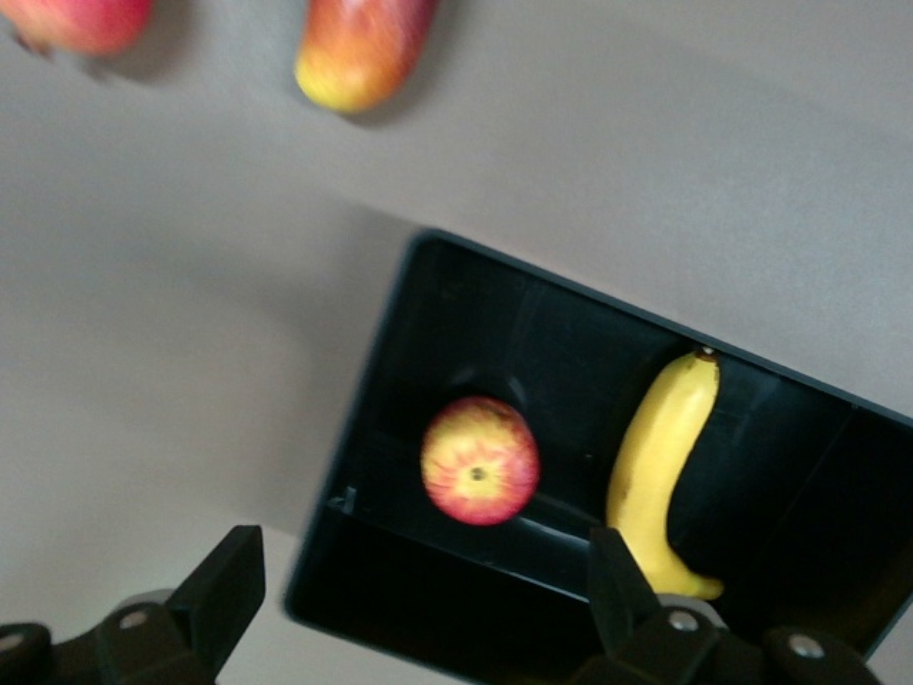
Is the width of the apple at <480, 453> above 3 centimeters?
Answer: yes
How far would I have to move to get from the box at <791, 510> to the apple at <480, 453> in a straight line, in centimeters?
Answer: approx. 24.2 centimeters
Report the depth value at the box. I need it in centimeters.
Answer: approx. 39.2 centimeters
